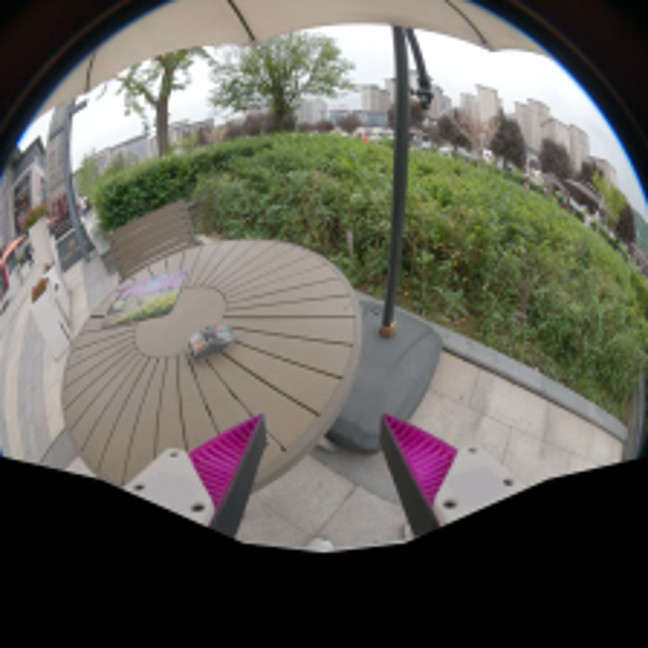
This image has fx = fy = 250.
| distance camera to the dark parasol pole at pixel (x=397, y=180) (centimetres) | 79.7 |
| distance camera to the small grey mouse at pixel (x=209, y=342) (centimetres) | 44.0 |
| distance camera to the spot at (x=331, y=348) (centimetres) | 45.9 |
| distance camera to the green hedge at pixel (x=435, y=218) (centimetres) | 143.3 |
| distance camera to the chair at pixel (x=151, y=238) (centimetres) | 107.2 |
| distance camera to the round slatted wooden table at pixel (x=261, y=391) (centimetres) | 39.3 |
